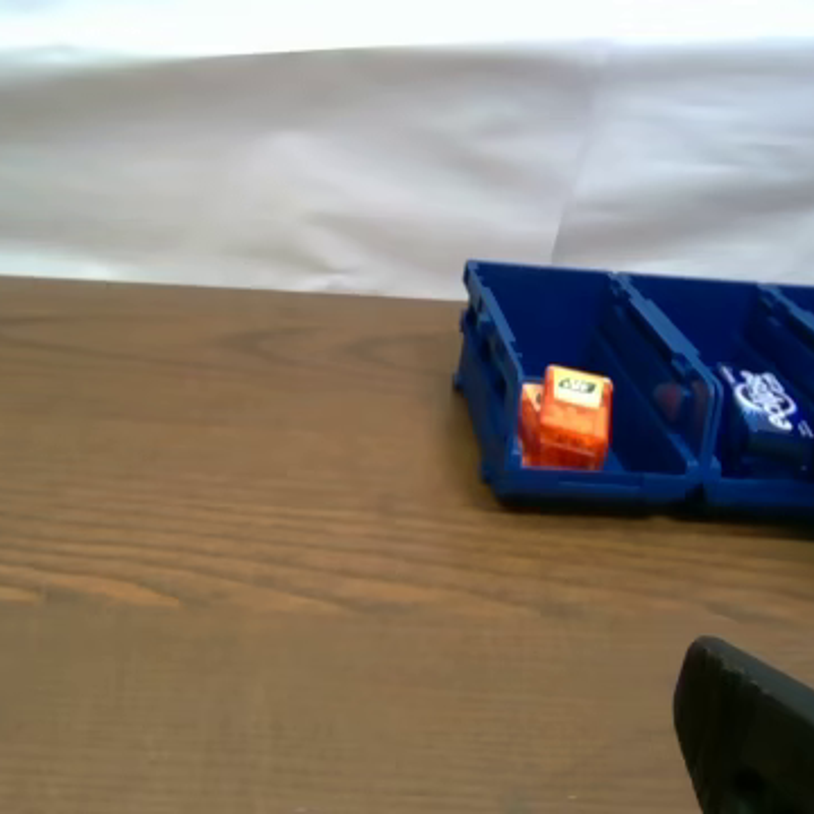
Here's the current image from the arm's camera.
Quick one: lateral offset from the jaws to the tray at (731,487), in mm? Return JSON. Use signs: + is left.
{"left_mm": -203}
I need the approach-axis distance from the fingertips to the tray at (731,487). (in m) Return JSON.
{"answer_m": 0.262}
